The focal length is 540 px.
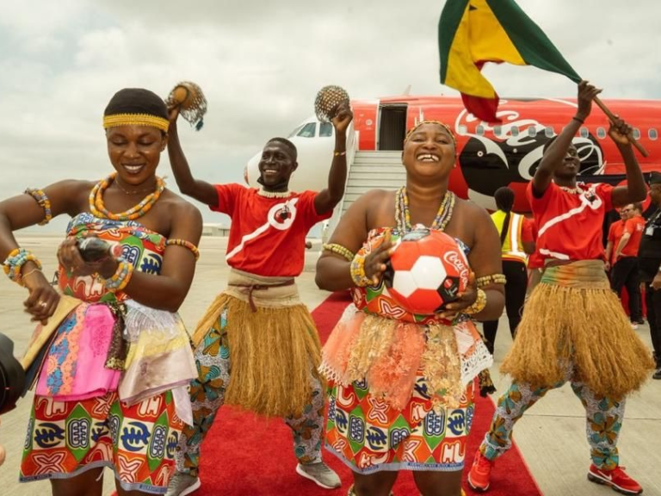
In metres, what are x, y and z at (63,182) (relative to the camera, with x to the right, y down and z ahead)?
(-0.98, -0.24, 2.03)

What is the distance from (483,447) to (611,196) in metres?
1.60

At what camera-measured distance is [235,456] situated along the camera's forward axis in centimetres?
328

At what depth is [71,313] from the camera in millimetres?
1817

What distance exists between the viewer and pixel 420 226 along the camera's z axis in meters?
2.05

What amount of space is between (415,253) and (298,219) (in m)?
1.52

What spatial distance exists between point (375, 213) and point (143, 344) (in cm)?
99

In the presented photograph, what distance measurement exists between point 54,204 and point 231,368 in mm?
1361

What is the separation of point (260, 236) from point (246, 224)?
0.12 metres

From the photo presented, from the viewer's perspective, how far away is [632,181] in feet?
9.54

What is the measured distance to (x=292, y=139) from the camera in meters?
12.1

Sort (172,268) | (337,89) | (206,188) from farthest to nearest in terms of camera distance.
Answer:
(206,188) → (337,89) → (172,268)

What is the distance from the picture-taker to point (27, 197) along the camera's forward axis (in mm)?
1913

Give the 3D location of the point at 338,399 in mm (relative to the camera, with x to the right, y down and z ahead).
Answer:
(32, 579, 2075)

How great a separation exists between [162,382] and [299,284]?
9.60 metres

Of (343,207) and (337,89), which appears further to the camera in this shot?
(343,207)

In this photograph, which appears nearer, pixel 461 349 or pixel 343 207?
pixel 461 349

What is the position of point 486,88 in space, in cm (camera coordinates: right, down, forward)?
(78, -80, 267)

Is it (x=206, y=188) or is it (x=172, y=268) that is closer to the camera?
(x=172, y=268)

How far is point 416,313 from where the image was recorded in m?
1.92

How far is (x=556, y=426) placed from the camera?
148 inches

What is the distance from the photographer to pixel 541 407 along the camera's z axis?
4189mm

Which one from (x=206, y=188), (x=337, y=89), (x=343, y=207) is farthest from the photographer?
(x=343, y=207)
